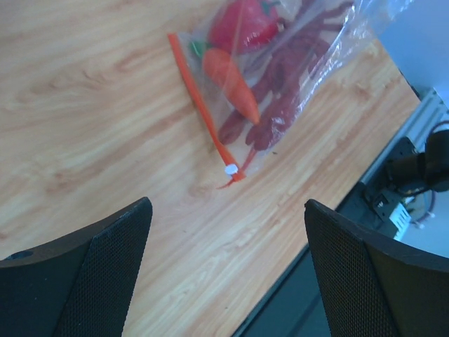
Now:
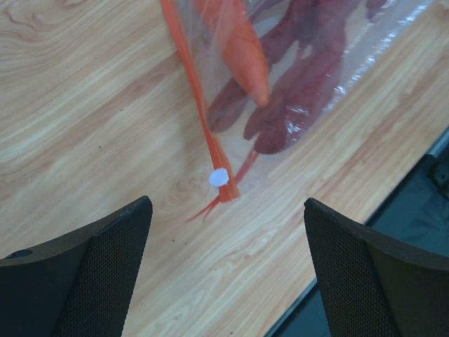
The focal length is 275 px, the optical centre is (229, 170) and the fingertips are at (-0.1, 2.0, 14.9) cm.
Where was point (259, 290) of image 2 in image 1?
[246, 274]
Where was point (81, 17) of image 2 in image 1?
[129, 77]
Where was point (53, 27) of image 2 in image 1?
[112, 83]
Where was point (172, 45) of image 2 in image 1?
[188, 98]
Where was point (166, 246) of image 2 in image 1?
[179, 236]
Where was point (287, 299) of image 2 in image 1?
[267, 283]
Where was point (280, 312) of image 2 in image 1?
[262, 293]
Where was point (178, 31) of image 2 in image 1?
[193, 88]
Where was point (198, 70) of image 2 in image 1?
[209, 110]
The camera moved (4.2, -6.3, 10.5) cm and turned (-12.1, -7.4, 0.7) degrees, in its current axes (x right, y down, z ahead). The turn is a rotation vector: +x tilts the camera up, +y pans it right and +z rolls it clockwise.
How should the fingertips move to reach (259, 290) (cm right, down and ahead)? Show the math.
Match in image 1: (246, 274)
Lens distortion: small
Without the rotation = (246, 274) rotated by (12.1, 7.4, -0.7) degrees = (281, 212)
Shift in y = 212 - 290 = -78 px
Pixels from centre = 212 - 170 = 42 px
Depth = (focal length * move down - pixels from centre * move ahead) / shift = (275 * (-6.3) - 42 * 10.5) / (-78) = (-1732.5 - 441) / (-78) = -2173.5 / (-78) = 27.9 cm
Right of the camera = (x - centre x) * depth / focal length = (259 - 229) * 27.9 / 275 = 3.0 cm
Down from the camera = (y - centre y) * depth / focal length = (290 - 170) * 27.9 / 275 = 12.2 cm
Offset = (right, down, depth) - fingertips = (3.0, 12.2, 27.9) - (-0.1, 2.0, 14.9) = (3.1, 10.2, 13.0) cm
Between the fingers? no
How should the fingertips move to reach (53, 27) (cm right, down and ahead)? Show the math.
Match in image 1: (112, 83)
Lens distortion: small
Without the rotation = (112, 83) rotated by (12.1, 7.4, -0.7) degrees = (142, 21)
Shift in x = 142 - 53 = 89 px
Pixels from centre = 142 - 229 = -87 px
Depth = (focal length * move right - pixels from centre * move ahead) / shift = (275 * 4.2 - (-87) * 10.5) / 89 = (1155 - (-913.5)) / 89 = 2068.5 / 89 = 23.2 cm
Right of the camera ~ -15.0 cm
Down from the camera ~ -12.2 cm
Offset = (right, down, depth) - fingertips = (-15.0, -12.2, 23.2) - (-0.1, 2.0, 14.9) = (-14.9, -14.2, 8.3) cm
Between the fingers? no
